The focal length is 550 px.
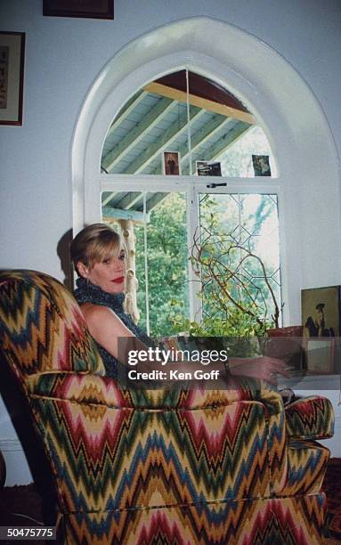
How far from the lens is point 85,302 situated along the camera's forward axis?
1.93 metres

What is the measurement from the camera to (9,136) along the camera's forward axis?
2.80 meters

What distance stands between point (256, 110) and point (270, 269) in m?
1.00

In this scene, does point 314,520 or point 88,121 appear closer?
point 314,520

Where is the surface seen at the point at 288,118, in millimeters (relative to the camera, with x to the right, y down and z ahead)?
(734, -952, 3398)

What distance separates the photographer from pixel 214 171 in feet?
11.1

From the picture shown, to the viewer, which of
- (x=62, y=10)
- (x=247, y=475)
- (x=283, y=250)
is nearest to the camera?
(x=247, y=475)

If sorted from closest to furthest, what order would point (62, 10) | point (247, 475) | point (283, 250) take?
point (247, 475)
point (62, 10)
point (283, 250)

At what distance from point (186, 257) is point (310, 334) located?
0.85 meters

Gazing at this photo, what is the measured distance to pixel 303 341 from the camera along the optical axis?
2.91 meters

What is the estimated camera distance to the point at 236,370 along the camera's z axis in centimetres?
154

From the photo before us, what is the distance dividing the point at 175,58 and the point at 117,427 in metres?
2.63

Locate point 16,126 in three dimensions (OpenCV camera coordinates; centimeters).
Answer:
(-79, -75, 282)

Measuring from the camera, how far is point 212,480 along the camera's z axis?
1.35 m

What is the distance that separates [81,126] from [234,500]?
2173mm

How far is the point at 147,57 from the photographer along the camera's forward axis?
127 inches

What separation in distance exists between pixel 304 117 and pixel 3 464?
2492 millimetres

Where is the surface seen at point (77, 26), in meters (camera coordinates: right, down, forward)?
(-0.50, -1.30, 2.90)

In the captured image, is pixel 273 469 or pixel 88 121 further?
pixel 88 121

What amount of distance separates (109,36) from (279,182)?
1.33 meters

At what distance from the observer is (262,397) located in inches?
54.0

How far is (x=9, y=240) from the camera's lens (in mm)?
2762
